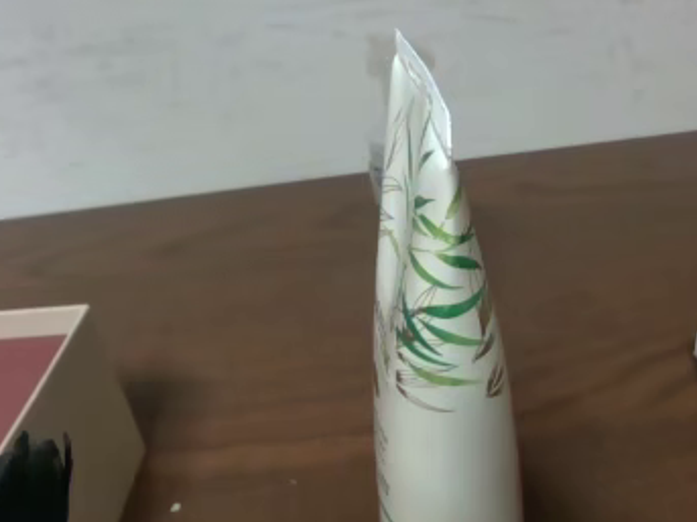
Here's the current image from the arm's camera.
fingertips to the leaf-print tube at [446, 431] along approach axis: 2.7 in
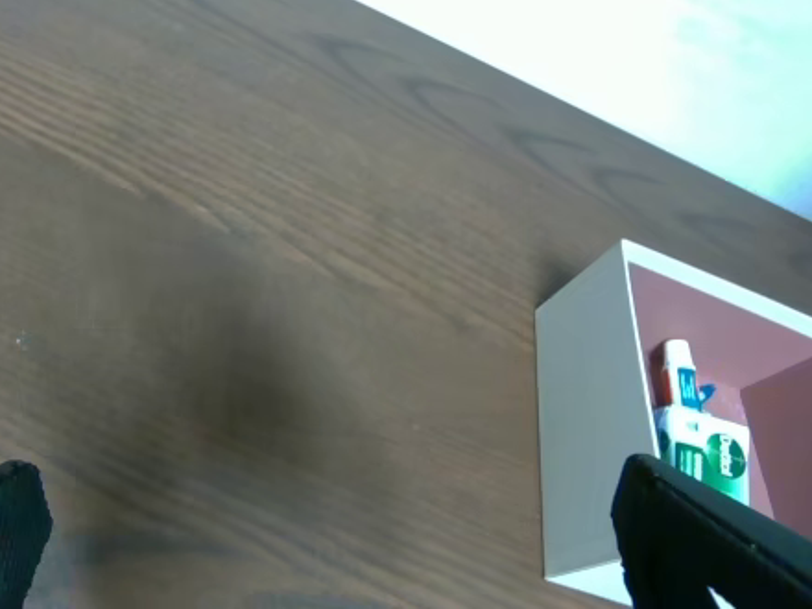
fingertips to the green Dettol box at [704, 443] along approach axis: 8.6 in
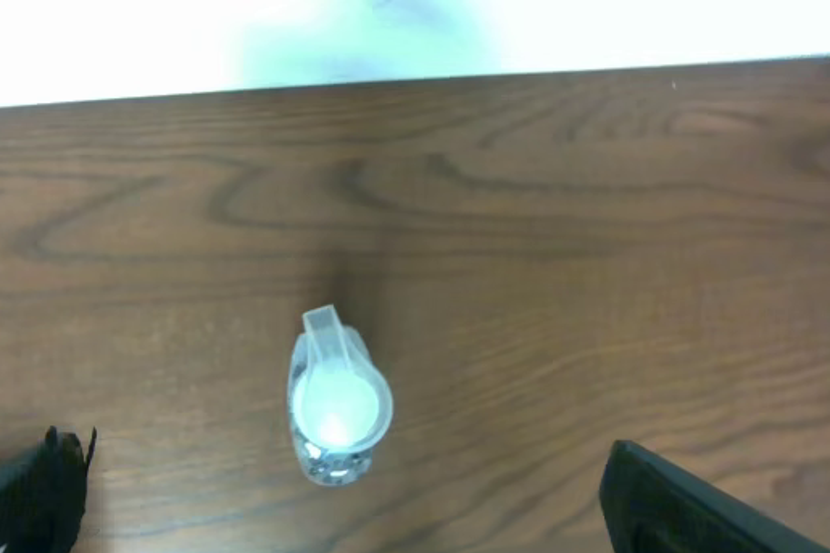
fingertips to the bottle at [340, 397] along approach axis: 4.6 in
